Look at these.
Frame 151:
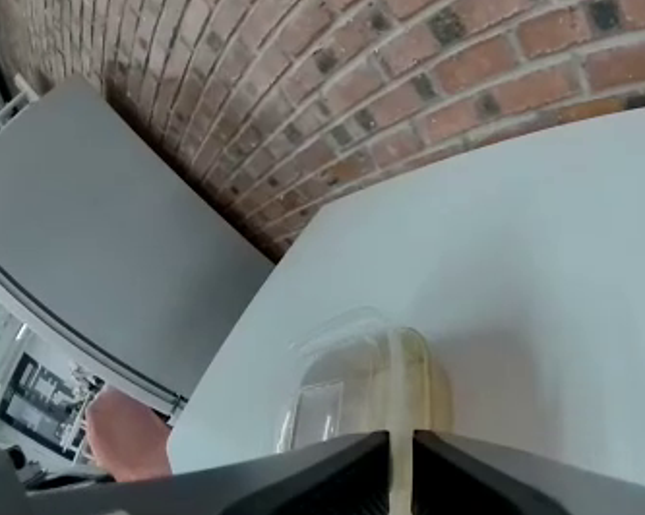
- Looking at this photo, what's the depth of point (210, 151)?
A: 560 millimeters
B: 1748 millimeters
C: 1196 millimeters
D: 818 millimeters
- D
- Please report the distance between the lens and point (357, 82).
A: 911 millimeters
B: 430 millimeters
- B
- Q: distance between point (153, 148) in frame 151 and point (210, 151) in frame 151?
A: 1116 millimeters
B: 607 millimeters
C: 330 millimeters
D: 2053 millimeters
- C
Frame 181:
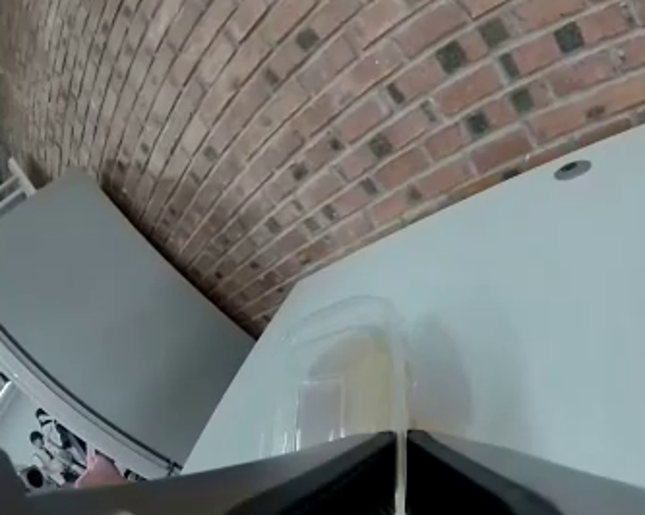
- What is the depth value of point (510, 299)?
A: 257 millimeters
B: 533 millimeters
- A
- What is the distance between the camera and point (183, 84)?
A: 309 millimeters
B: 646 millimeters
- B
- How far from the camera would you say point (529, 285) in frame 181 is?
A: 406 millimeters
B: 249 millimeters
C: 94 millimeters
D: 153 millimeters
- B
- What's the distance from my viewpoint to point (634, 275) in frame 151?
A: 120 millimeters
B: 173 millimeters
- A
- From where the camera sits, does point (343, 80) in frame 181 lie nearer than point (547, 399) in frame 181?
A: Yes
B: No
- B
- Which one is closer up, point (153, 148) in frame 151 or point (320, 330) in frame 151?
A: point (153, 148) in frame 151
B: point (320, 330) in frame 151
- B
